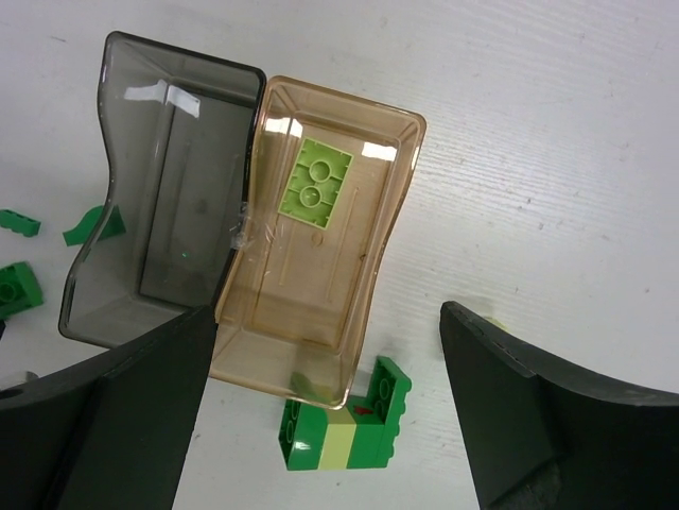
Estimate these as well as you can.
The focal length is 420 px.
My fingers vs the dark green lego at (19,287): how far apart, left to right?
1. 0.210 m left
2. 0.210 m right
1
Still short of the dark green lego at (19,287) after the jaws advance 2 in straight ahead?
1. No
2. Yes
2
